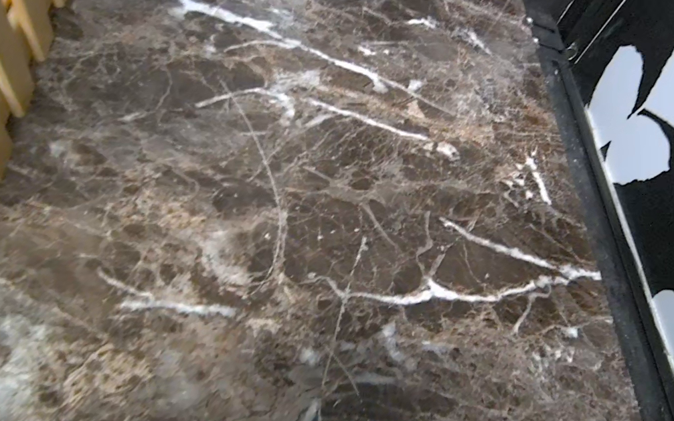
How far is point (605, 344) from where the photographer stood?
0.251 metres

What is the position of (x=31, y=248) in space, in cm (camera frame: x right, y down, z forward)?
(-13.0, 1.7, 20.8)

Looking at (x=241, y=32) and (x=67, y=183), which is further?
(x=241, y=32)

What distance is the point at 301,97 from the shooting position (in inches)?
11.73

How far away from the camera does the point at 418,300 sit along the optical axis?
239 millimetres

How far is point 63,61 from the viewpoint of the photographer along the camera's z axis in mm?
266

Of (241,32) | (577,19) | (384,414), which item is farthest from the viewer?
(577,19)

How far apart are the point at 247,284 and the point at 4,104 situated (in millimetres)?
136

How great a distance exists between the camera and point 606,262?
31.1 centimetres

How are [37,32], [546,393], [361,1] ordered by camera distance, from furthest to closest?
[361,1], [37,32], [546,393]

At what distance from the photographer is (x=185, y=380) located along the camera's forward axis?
193mm

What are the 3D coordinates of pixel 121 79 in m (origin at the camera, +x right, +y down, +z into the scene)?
(-0.117, -0.065, 0.270)

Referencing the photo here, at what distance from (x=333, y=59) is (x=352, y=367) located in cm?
20.1

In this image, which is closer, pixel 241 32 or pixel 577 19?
pixel 241 32

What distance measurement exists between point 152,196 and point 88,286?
5.1cm

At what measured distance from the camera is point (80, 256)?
21.1 centimetres

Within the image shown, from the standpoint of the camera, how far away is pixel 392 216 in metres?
0.266

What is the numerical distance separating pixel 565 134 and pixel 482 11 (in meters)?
0.127

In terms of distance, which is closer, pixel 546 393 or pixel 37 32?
pixel 546 393

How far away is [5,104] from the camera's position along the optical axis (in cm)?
23.3

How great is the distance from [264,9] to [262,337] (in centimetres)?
22.1

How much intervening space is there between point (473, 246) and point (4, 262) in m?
0.232

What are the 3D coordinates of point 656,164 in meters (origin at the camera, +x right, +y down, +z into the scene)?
(0.273, -0.036, 0.361)
